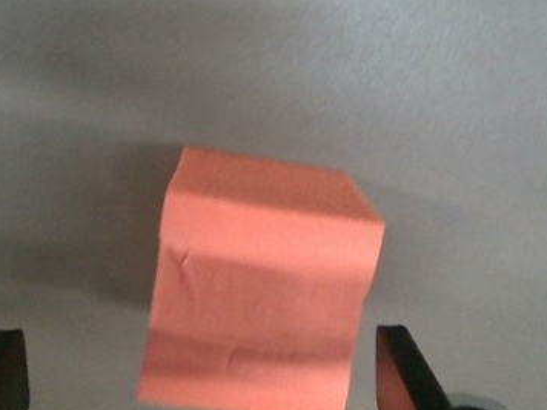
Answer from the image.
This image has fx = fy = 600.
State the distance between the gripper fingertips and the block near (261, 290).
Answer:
About 0.9 in
